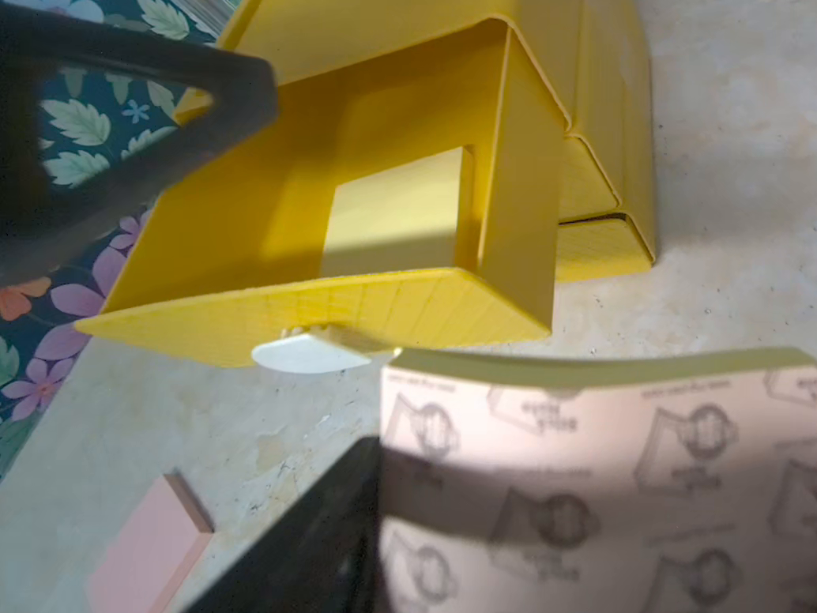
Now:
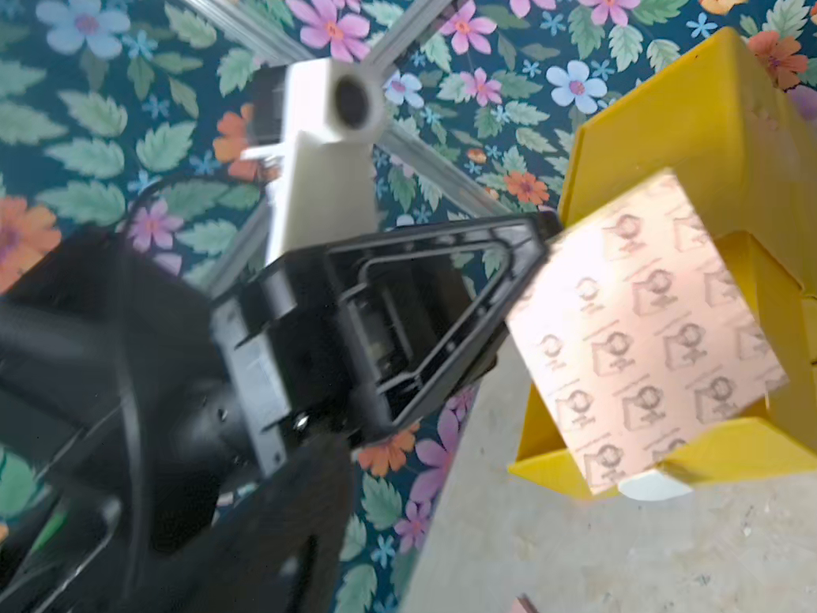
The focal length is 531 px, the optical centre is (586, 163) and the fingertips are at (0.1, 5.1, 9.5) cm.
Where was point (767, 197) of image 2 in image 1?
out of view
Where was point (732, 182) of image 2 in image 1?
out of view
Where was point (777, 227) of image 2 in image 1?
[550, 41]
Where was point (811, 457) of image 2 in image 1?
[532, 324]
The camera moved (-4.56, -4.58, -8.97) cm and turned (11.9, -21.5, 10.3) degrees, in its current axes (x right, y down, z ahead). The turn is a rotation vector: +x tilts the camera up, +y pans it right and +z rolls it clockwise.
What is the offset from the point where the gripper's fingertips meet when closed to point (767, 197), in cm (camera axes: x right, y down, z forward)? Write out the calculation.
Match in image 1: out of view, so can't triangulate
Depth by eye ~ 33.5 cm
Right of the camera = (x - centre x) * depth / focal length = (767 - 586) * 33.5 / 531 = 11.4 cm
Down from the camera = (y - centre y) * depth / focal length = (197 - 163) * 33.5 / 531 = 2.1 cm
Offset = (right, down, depth) - fingertips = (11.4, 2.1, 33.5) - (0.1, 5.1, 9.5) = (11.3, -3.0, 24.0) cm
Is that point where the fingertips would close? no
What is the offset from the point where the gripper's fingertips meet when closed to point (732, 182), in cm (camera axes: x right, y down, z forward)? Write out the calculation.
Match in image 1: out of view, so can't triangulate
Depth by eye ~ 32.5 cm
Right of the camera = (x - centre x) * depth / focal length = (732 - 586) * 32.5 / 531 = 8.9 cm
Down from the camera = (y - centre y) * depth / focal length = (182 - 163) * 32.5 / 531 = 1.2 cm
Offset = (right, down, depth) - fingertips = (8.9, 1.2, 32.5) - (0.1, 5.1, 9.5) = (8.8, -3.9, 23.0) cm
Is that point where the fingertips would close? no
